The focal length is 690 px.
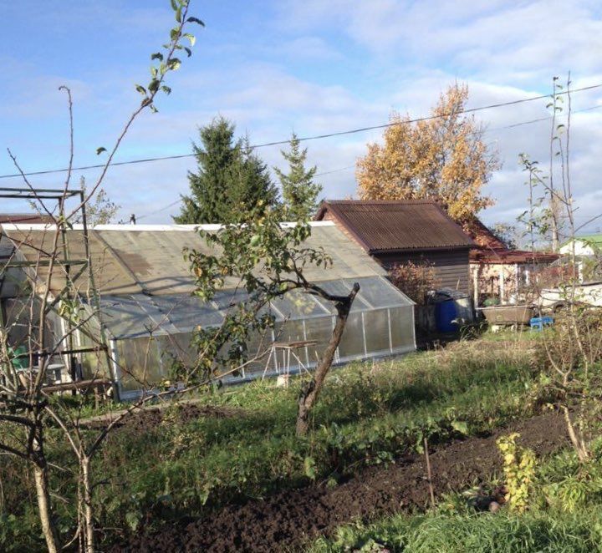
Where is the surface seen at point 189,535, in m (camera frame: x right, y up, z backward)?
(-0.86, -1.99, -5.32)

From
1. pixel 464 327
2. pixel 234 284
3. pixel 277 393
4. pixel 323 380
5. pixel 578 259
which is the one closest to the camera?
pixel 578 259

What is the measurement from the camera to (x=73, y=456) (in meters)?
7.33

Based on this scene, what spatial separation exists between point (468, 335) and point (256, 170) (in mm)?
14400

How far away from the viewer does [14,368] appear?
354cm

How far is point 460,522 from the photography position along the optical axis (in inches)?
176

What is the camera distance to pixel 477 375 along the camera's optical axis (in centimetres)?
1128

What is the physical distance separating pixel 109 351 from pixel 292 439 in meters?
5.85

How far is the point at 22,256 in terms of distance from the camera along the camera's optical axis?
14.8 metres

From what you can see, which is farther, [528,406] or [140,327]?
[140,327]

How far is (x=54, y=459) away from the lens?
7168 millimetres

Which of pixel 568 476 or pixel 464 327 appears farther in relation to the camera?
pixel 464 327

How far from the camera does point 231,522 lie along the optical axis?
5.53 metres

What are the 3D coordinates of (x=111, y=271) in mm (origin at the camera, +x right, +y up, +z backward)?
(-3934, 96, -14375)

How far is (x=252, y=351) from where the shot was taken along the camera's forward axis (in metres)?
14.3

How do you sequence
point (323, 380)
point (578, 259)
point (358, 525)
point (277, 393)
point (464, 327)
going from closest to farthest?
point (358, 525) < point (578, 259) < point (323, 380) < point (277, 393) < point (464, 327)

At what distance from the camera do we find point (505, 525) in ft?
14.4

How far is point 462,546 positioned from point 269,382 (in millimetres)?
9453

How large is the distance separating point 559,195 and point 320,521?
12.0ft

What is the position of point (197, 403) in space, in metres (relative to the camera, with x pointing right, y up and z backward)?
(-1.64, -2.02, -10.97)

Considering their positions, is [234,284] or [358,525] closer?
[358,525]

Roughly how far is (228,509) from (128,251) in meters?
10.5

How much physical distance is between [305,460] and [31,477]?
2.55 meters
